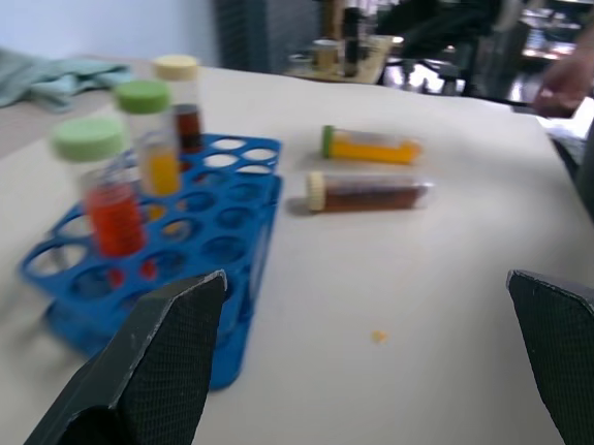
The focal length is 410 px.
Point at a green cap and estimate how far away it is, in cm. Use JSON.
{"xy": [141, 97], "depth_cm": 25.1}
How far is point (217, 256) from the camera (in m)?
0.256
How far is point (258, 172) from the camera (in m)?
0.351
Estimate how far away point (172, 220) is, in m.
0.275
